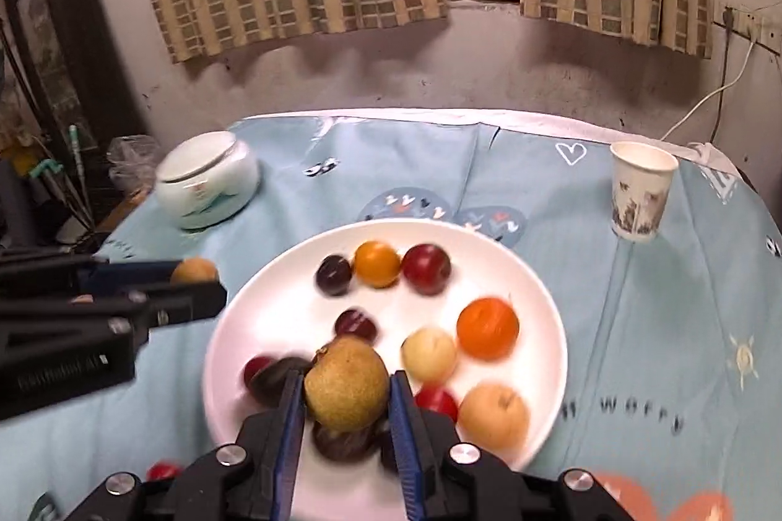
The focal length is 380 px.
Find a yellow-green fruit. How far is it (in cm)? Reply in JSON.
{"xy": [345, 386], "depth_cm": 10.8}
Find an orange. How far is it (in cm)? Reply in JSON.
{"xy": [486, 325], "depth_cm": 23.3}
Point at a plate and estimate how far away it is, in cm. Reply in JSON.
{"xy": [280, 314], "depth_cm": 31.5}
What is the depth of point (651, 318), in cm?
23.4
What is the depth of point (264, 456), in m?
0.079
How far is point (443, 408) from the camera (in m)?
0.208
